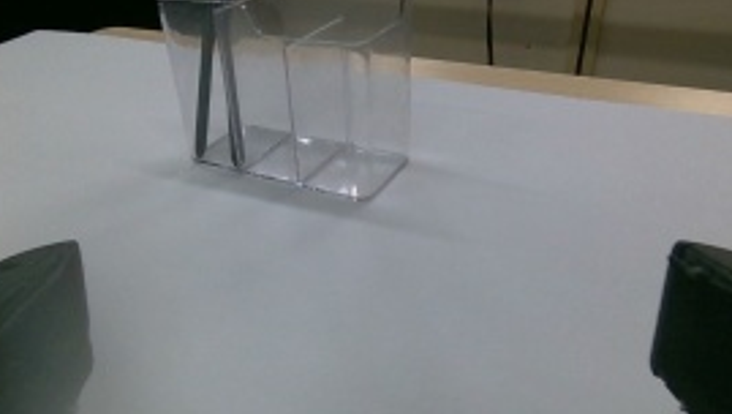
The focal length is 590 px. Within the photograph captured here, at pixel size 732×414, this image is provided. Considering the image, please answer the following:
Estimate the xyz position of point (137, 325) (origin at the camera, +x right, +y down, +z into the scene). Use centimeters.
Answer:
(-9.6, 5.0, 23.9)

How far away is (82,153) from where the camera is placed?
38.0cm

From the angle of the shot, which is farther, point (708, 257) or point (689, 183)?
point (689, 183)

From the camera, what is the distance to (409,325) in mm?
236

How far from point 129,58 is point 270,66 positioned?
0.32 meters

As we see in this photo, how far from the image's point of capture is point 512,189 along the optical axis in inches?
12.66

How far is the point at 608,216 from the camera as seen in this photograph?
0.30m

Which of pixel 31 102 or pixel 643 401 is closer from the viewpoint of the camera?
pixel 643 401

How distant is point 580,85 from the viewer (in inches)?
19.49

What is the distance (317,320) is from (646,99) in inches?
13.73

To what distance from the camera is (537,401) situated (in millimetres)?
203

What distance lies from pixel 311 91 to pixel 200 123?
0.09m

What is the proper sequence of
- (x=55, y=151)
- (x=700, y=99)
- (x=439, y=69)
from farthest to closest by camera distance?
(x=439, y=69) → (x=700, y=99) → (x=55, y=151)

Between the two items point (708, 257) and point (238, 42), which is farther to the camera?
point (238, 42)

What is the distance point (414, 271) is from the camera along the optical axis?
0.869 ft

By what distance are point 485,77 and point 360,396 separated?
0.37 m

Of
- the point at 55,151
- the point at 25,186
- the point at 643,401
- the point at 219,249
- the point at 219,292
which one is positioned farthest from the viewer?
the point at 55,151

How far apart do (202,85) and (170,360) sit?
0.543ft

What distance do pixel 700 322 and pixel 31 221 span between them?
32.2cm

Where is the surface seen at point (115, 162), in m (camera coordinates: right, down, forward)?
(-0.161, -0.029, 0.368)

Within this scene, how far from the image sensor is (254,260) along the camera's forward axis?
27.6 centimetres

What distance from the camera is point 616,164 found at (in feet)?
1.12

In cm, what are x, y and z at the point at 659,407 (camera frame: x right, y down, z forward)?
(9.6, 6.6, 20.0)
